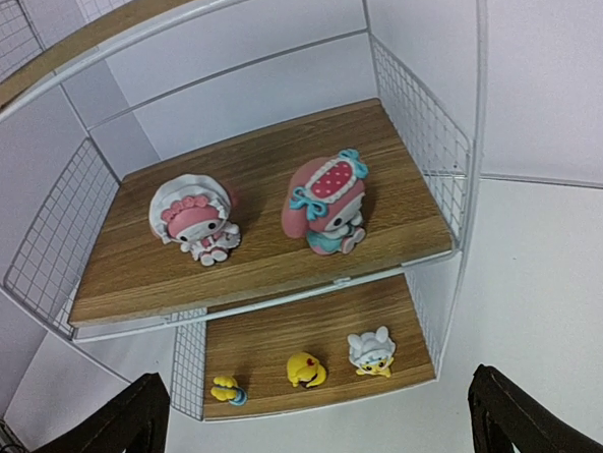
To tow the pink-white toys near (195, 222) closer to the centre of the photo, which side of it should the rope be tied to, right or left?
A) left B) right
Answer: B) right
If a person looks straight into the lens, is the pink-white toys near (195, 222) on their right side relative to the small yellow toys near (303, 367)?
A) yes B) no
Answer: A) yes
